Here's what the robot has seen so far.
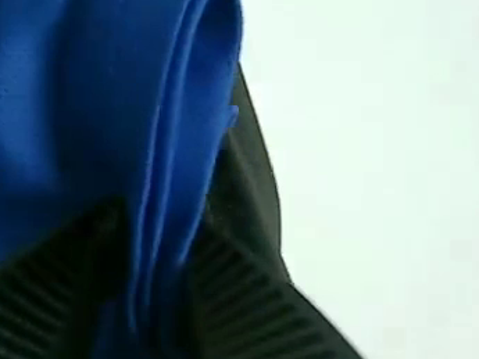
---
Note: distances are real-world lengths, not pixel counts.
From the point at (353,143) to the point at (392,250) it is 3.6 cm.
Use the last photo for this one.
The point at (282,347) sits 9.3 cm from the camera.
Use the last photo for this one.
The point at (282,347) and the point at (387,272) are 12.0 cm apart.
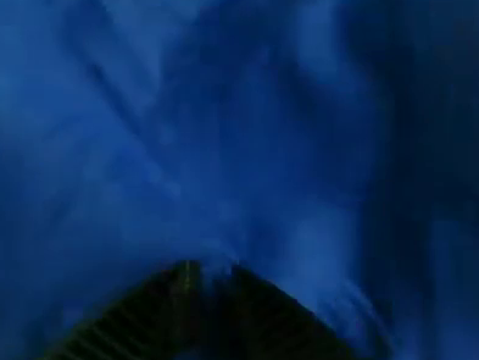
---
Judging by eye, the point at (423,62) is 17.0 cm from the camera.
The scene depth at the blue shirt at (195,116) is 17.7 cm.
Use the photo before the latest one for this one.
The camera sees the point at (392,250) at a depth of 20.7 cm.
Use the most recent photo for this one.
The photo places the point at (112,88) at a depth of 17.0 cm.
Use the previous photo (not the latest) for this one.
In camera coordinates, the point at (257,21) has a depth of 20.2 cm.
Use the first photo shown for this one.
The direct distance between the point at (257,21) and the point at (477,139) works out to 8.5 cm.
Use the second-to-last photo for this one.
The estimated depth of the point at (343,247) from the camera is 20.2 cm.
